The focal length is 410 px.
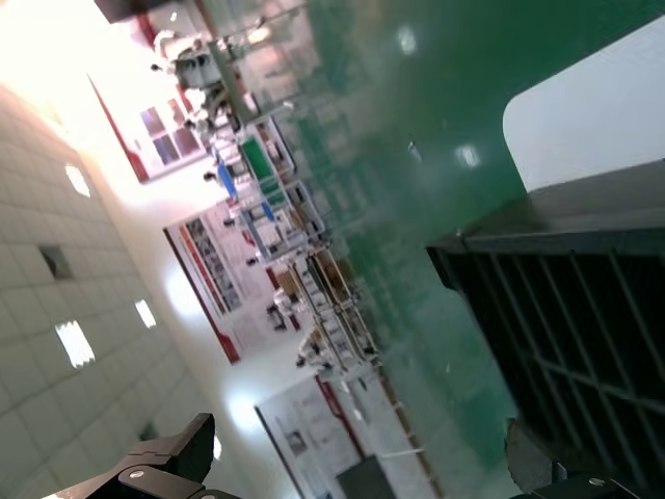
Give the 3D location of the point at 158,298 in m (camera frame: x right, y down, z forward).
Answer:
(-3.120, 0.825, 7.187)

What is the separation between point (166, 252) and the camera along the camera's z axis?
7104 mm

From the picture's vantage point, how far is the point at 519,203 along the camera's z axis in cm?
47.8

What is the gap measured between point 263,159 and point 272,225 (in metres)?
1.076

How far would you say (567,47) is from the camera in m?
0.422

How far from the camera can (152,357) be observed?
20.780 ft

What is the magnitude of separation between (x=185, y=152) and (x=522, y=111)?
7.133 m

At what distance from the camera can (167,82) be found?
6.725 metres

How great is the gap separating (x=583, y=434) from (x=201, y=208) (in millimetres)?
7171

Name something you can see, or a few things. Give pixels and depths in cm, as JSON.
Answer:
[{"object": "container", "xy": [582, 313], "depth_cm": 35.5}]

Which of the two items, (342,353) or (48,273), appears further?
(342,353)

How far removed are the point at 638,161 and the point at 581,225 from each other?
170mm

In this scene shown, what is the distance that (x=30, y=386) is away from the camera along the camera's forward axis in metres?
3.893

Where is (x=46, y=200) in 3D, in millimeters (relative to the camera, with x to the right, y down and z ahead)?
(-4030, -729, 5630)

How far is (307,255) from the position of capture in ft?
20.636

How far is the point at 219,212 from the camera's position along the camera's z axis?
6966mm

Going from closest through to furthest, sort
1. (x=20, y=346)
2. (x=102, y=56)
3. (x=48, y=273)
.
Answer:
1. (x=20, y=346)
2. (x=48, y=273)
3. (x=102, y=56)

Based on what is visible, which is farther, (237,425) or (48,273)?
(237,425)
